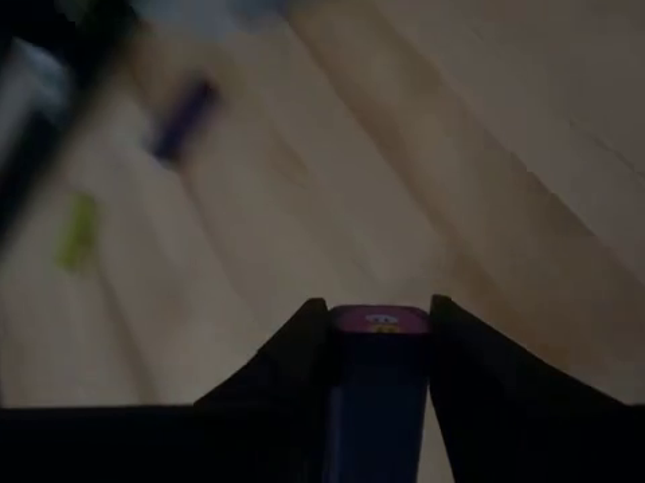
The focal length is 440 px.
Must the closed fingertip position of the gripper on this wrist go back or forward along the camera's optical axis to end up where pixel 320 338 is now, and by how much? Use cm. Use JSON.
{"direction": "back", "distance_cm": 2.8}

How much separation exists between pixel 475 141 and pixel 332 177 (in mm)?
83

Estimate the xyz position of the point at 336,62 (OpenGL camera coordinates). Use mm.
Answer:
(9, 107, -260)

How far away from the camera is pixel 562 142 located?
0.609 ft

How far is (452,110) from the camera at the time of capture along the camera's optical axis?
216mm

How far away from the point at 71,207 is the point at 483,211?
1.303ft

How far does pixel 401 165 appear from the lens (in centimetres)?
22.9

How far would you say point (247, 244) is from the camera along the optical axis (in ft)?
0.946

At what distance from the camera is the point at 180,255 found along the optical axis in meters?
0.328

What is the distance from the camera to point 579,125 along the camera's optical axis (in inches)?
7.17

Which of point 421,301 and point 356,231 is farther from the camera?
point 356,231

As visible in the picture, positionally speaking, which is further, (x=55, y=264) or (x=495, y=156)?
(x=55, y=264)

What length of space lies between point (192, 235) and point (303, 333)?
256 mm

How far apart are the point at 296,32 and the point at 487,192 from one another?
166mm

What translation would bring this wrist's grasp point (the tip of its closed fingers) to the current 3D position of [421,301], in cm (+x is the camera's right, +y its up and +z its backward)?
(3.6, -1.0, -10.7)

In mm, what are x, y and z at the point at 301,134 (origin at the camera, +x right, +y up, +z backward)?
(-13, 66, -271)

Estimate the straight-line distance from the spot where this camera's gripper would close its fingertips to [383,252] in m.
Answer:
0.123

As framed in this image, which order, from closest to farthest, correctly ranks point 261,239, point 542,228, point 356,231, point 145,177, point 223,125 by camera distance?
point 542,228
point 356,231
point 261,239
point 223,125
point 145,177

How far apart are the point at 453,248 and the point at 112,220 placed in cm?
30.8

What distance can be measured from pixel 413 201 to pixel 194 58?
0.224 meters

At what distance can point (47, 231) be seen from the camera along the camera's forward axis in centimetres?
46.1

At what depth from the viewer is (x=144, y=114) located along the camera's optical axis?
374 mm

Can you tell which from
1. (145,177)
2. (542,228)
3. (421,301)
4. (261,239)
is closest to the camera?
(542,228)

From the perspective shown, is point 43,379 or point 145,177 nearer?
point 145,177

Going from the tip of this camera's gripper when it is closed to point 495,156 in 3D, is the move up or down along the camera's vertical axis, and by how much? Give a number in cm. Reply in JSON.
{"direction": "up", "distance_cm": 6.0}

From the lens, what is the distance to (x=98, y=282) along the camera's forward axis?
15.44 inches

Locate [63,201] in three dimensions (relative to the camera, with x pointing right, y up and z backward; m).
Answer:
(-0.260, 0.040, -0.445)
